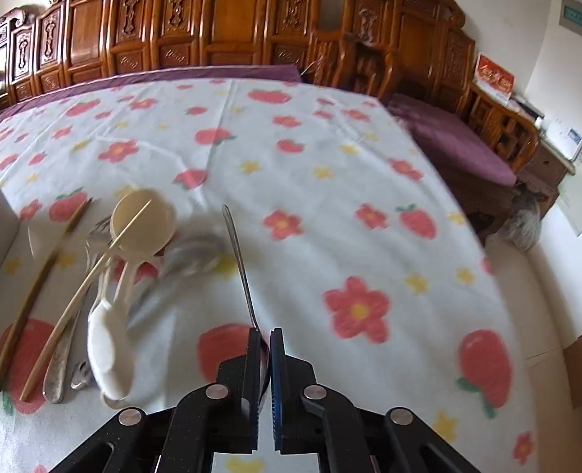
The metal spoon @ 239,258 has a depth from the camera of 21 centimetres.
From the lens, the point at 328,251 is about 23 centimetres away.
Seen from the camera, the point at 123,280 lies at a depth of 16 centimetres.
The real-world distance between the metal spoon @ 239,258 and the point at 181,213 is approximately 7 centimetres.
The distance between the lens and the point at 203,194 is 26 centimetres.
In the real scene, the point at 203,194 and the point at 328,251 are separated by 13 centimetres, point to point.
